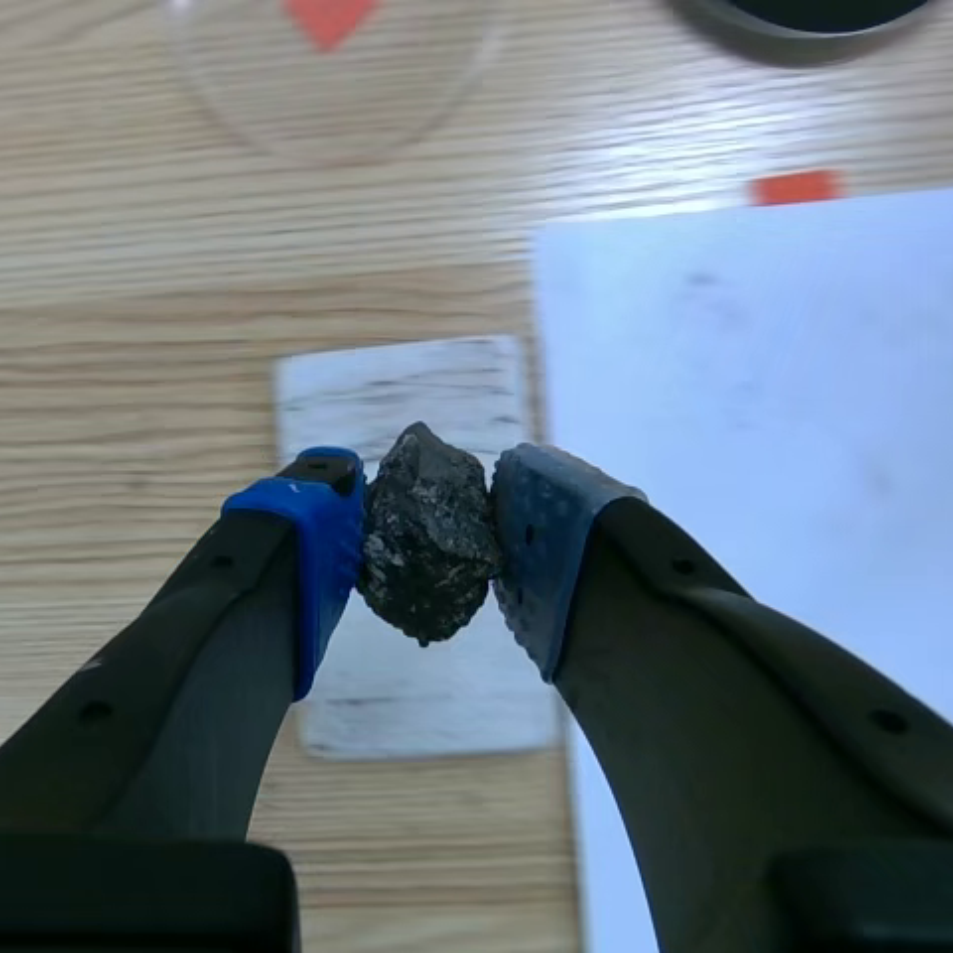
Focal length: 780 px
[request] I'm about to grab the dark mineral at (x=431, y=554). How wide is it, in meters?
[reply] Approx. 0.025 m.
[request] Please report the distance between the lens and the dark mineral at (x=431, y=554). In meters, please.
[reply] Approx. 0.129 m.
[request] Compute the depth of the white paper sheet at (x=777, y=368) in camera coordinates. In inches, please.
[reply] Approx. 7.6 in.
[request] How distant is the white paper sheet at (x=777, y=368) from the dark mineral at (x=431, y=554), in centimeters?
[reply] Approx. 11.8 cm.
